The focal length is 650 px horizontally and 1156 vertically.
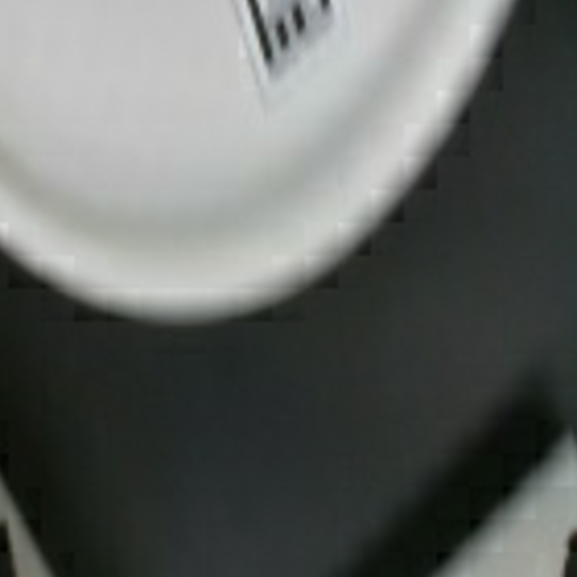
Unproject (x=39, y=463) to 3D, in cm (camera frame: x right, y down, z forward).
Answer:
(-7.7, 3.1, 19.8)

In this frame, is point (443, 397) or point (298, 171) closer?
point (298, 171)

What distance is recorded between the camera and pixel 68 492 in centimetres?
20.1

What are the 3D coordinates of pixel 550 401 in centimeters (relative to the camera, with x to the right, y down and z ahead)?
(7.9, 1.9, 20.4)

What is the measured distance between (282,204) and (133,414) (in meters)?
0.060

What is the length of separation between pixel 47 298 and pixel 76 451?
0.095 feet

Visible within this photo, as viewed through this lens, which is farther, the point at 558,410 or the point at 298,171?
the point at 558,410

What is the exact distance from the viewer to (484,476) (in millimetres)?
208

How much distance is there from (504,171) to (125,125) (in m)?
0.107

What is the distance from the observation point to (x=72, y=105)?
173 mm

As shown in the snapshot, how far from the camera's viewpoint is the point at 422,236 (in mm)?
192

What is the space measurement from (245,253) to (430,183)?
5.4 centimetres

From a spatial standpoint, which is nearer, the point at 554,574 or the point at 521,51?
the point at 521,51

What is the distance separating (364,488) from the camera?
20.7 cm

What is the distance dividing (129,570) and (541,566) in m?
0.127

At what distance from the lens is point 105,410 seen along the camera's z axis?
0.196 m

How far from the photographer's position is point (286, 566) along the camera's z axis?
21.1 cm

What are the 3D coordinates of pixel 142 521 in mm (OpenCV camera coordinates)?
(-46, 41, 205)

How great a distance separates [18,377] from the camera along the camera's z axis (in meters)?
0.192

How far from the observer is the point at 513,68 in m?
0.183

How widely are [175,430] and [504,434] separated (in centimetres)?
10.1
